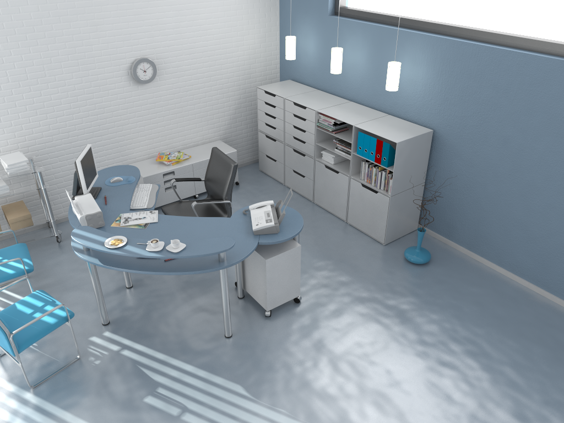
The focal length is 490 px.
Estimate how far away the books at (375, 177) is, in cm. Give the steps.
Edges: (376, 165), (374, 186)
Physical span ≈ 21.1 cm
Span in pixels = √((376 - 374)² + (186 - 165)²) = 21 px
Depth = focal length · physical span / span in pixels = 490 · 21.1 / 21 = 492.3 cm
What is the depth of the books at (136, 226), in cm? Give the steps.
Edges: (114, 221), (149, 223)
Physical span ≈ 28.9 cm
Span in pixels = √((149 - 114)² + (223 - 221)²) = 35 px
Depth = focal length · physical span / span in pixels = 490 · 28.9 / 35 = 404.6 cm
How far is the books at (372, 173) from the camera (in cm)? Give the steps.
Edges: (373, 164), (368, 183)
Physical span ≈ 20.1 cm
Span in pixels = √((373 - 368)² + (183 - 164)²) = 20 px
Depth = focal length · physical span / span in pixels = 490 · 20.1 / 20 = 492.4 cm
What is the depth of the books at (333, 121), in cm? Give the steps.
Edges: (319, 115), (345, 124)
Physical span ≈ 30.2 cm
Span in pixels = √((345 - 319)² + (124 - 115)²) = 28 px
Depth = focal length · physical span / span in pixels = 490 · 30.2 / 28 = 528.5 cm
